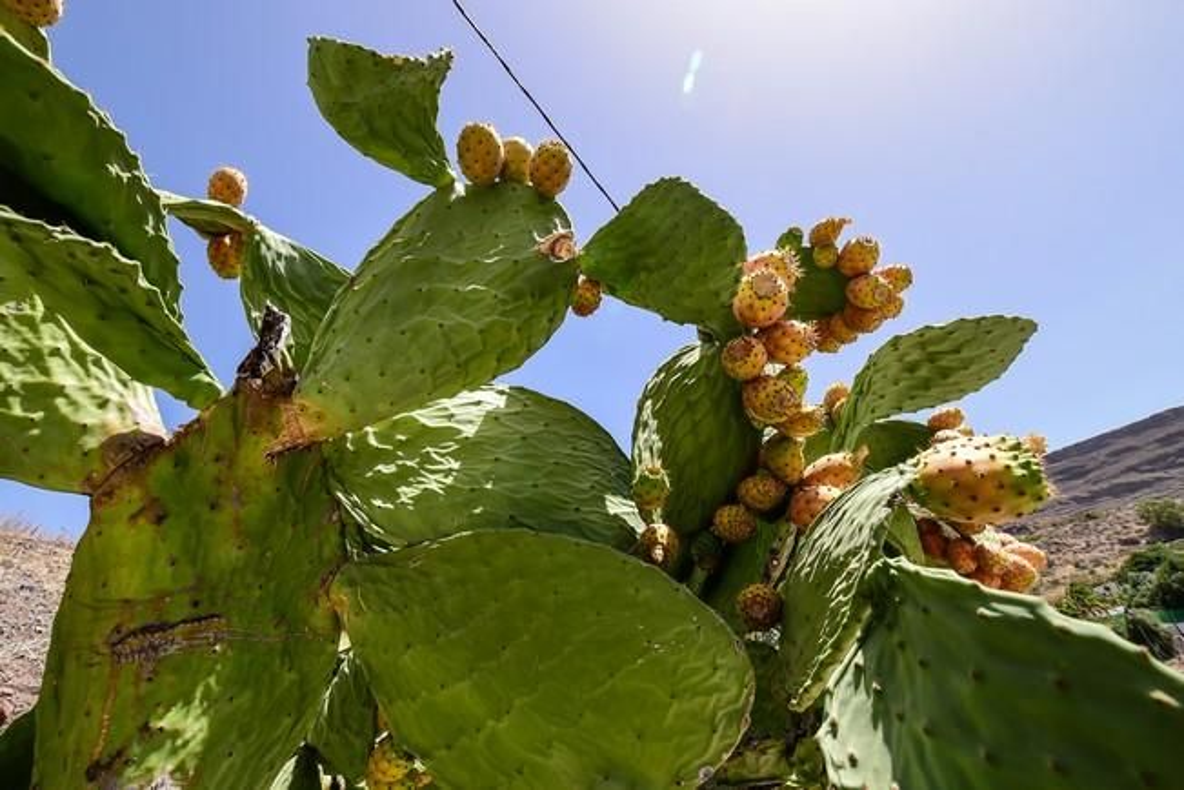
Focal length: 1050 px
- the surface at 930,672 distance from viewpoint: 56.1 cm
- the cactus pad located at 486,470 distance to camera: 86.9 cm
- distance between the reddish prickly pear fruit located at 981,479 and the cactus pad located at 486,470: 39.4 cm
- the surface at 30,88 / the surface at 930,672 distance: 69.2 cm
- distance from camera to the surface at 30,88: 72.6 cm
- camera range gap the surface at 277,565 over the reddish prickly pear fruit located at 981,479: 10.0 cm
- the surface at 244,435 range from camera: 72.6 cm
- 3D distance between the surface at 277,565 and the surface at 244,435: 9.7 cm
